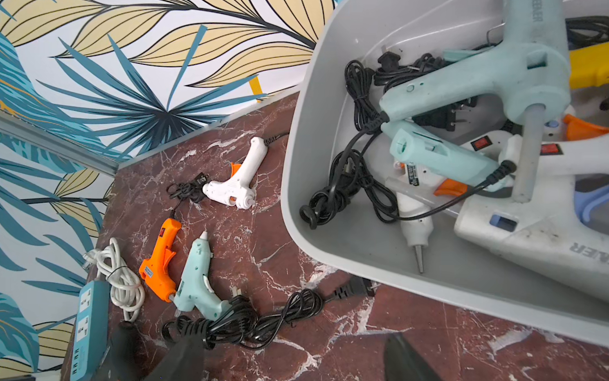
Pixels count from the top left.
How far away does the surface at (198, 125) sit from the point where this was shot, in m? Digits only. 0.597
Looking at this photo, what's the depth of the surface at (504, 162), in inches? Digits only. 9.1
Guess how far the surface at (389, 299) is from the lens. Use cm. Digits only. 29.3
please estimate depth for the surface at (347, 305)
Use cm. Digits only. 31.1
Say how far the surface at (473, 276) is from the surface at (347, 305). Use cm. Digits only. 12.7
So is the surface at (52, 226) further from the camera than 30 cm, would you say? yes
